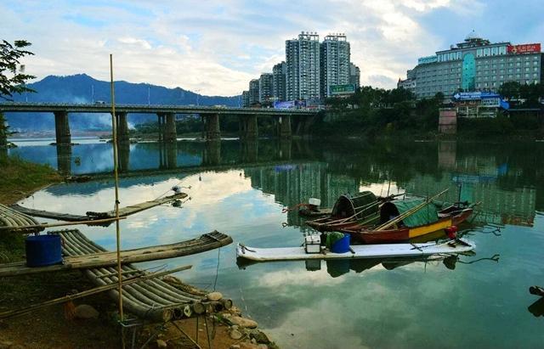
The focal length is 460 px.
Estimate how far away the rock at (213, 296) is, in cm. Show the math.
Edges: (206, 297), (222, 294)
Physical size ~ 34.7 cm
Apparent size = sqrt((222 - 206)**2 + (297 - 294)**2) = 16 px
Depth = focal length * physical size / apparent size = 460 * 34.7 / 16 = 997.6 cm
